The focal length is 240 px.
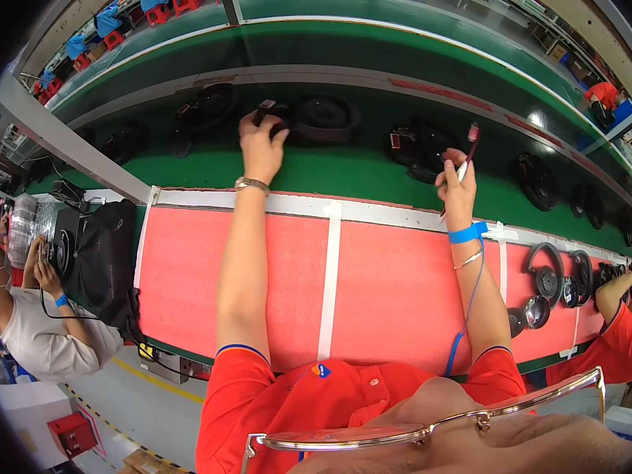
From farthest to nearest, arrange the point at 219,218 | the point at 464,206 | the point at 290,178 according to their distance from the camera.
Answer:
the point at 290,178 → the point at 219,218 → the point at 464,206

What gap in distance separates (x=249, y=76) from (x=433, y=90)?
0.48m

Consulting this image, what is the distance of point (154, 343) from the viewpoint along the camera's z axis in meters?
0.39

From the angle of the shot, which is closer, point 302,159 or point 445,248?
point 445,248

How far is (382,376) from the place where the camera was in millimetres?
276

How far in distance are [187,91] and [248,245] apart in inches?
21.25

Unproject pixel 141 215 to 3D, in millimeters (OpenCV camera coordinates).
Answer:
(-402, -51, 446)

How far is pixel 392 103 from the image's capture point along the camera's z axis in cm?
45.2

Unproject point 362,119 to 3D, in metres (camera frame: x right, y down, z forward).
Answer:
(0.090, -0.236, 0.439)

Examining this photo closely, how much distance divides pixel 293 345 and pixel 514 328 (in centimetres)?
42.6

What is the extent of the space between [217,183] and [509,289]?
2.081 ft

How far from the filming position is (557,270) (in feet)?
1.13

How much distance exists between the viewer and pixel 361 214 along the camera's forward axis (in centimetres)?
42.2

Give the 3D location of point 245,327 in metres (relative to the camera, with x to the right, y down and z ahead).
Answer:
(-0.102, 0.127, 0.317)

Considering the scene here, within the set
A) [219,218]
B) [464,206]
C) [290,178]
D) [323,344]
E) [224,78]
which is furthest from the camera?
[224,78]

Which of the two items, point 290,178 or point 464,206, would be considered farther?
point 290,178

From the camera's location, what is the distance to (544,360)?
1.102 ft

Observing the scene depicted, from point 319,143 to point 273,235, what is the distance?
20.2 cm

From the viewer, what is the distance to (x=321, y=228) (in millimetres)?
410

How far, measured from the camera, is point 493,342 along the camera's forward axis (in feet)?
0.95

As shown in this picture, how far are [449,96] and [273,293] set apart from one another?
2.051 ft

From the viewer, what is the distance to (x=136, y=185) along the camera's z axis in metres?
0.45
